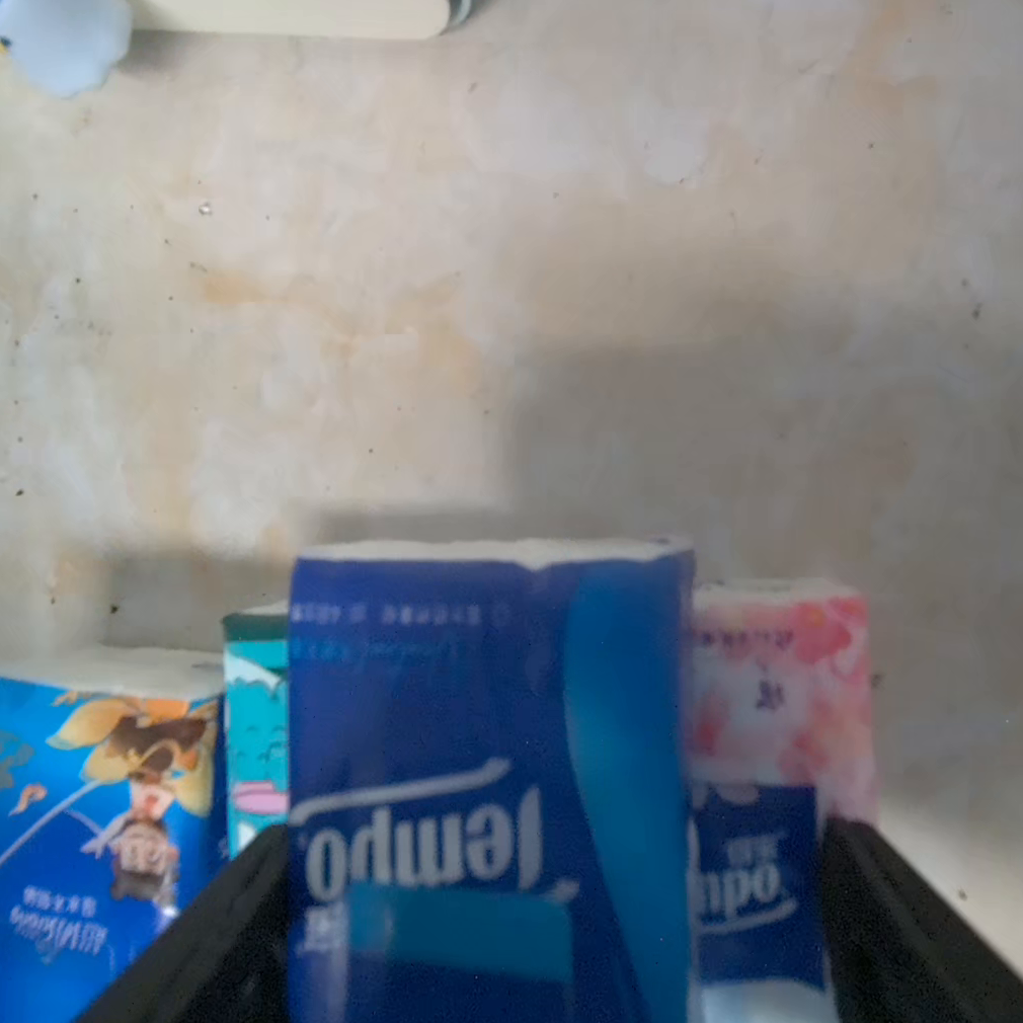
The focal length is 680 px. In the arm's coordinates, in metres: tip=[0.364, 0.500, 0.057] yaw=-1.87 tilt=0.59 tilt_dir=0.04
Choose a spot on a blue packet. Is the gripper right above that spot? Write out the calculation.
Blue packet: pixel (490, 916)
Going straight down, the gripper lands at: (539, 866)
Gap right in the picture ≈ 0.001 m
Gap up in the picture ≈ 0.007 m (measured in the arm's xy plane; from this camera angle, the point appears below the landing spot)
Picture right, in the arm's axes = (cos(yaw), sin(yaw)) = (cos(-1.87), sin(-1.87)) = (-0.295, -0.956)
Picture up, in the arm's axes = (-sin(yaw), cos(yaw)) = (0.956, -0.295)
Move = gap right × picture right + gap up × picture up = 0.001 × (-0.295, -0.956) + 0.007 × (0.956, -0.295) = (0.006, -0.003) m
Goal = tip + move = (0.364, 0.500) + (0.006, -0.003) = (0.370, 0.497) m
Distance to move = √(0.006² + (-0.003)²) = 0.007 m
Lined up (within 0.02 m)? 0.007 < 0.02, so yes
